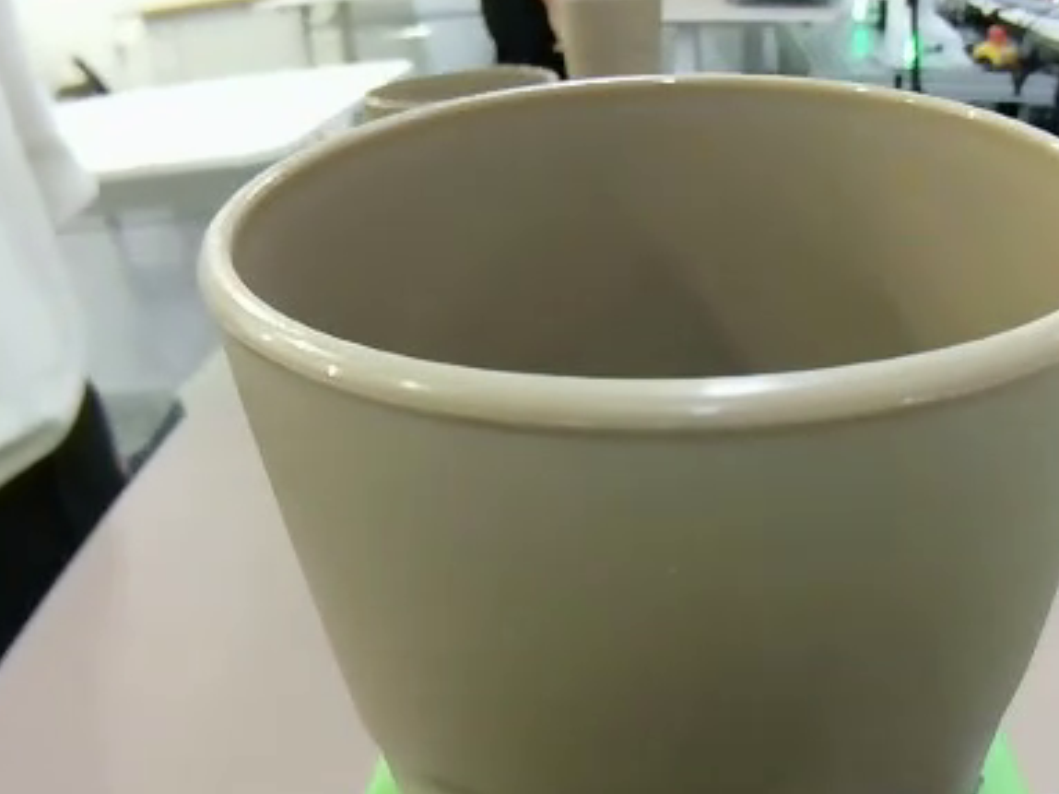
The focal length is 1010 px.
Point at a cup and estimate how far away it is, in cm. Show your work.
Location: (609, 26)
Opposite edges: (559, 33), (662, 33)
Size in the image = 662 − 559 = 103 px
True size ≈ 8.2 cm
Depth = focal length × true size ÷ size in the image = 1010 × 8.2 ÷ 103 = 80.4 cm
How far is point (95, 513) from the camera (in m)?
0.63
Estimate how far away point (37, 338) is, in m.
0.56
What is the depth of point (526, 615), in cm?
6.3
